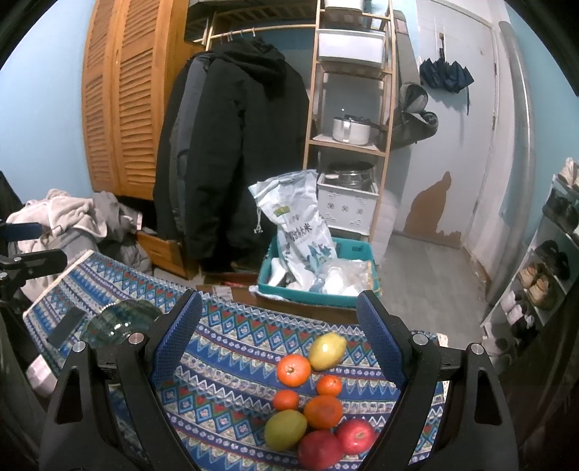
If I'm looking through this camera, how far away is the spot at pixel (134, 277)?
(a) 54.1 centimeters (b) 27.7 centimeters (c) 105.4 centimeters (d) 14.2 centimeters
(a) 54.1 centimeters

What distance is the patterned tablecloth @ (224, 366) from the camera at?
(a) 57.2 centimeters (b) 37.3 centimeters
(b) 37.3 centimeters

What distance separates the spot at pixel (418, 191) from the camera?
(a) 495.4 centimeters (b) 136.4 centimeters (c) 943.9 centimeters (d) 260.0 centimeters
(b) 136.4 centimeters

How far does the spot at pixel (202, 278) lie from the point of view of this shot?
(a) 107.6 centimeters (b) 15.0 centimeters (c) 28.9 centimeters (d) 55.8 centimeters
(a) 107.6 centimeters

